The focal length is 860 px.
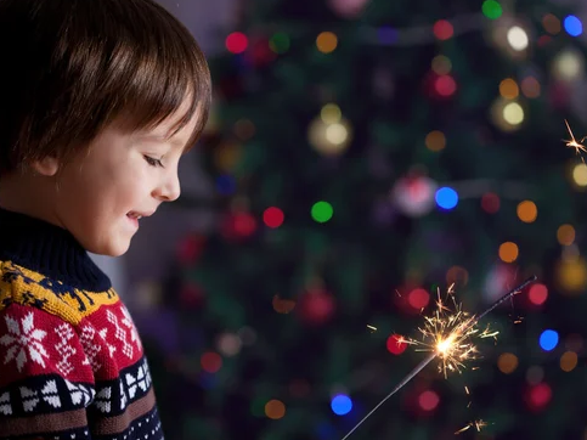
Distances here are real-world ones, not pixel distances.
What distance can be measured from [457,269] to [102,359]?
4.56ft

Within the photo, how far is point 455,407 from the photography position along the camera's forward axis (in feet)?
7.13

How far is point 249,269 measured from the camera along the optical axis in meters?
2.17

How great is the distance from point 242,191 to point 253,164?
78 millimetres

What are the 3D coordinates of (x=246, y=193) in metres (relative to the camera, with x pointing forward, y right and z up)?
(2.17, -0.12, 0.07)

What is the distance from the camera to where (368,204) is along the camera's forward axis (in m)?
2.14

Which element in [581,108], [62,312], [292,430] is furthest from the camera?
[581,108]

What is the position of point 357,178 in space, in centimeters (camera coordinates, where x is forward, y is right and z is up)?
(213, 16, 10)

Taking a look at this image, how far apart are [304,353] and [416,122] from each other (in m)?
0.65

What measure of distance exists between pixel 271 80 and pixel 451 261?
64cm

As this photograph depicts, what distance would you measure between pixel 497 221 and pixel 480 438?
570 mm

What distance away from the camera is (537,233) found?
2.21 m

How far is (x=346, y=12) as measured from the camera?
84.2 inches

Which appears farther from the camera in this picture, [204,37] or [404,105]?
[204,37]

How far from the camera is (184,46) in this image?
94 cm

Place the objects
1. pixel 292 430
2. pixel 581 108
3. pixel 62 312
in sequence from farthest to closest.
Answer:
1. pixel 581 108
2. pixel 292 430
3. pixel 62 312

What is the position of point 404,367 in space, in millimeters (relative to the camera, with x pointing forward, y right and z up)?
(2130, 273, -365)

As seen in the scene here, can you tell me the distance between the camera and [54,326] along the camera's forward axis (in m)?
0.83

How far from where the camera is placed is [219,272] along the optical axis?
7.21 ft

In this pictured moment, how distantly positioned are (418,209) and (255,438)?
0.72m

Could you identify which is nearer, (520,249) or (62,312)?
(62,312)

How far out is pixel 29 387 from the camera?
79 centimetres

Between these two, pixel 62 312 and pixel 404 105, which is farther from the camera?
pixel 404 105
